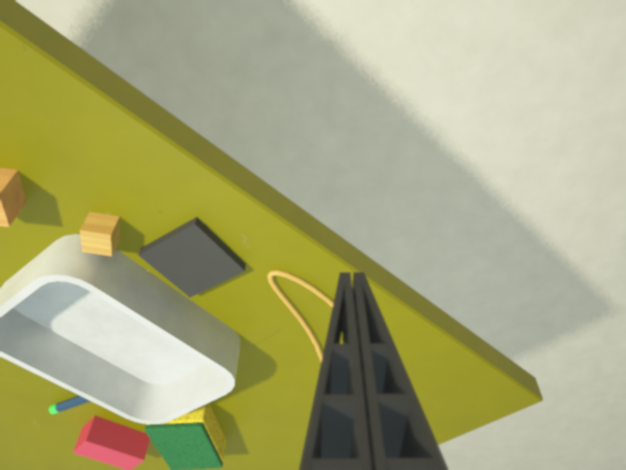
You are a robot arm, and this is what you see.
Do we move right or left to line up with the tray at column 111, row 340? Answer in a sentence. In this image, the tray at column 111, row 340 sits on the gripper's left.
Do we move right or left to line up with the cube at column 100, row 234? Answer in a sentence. In this image, the cube at column 100, row 234 sits on the gripper's left.
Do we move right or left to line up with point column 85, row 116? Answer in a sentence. In this image, point column 85, row 116 sits on the gripper's left.
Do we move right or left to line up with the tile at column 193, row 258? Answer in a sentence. In this image, the tile at column 193, row 258 sits on the gripper's left.
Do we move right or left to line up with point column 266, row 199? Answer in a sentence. In this image, point column 266, row 199 sits on the gripper's left.
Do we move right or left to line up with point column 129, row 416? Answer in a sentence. In this image, point column 129, row 416 sits on the gripper's left.
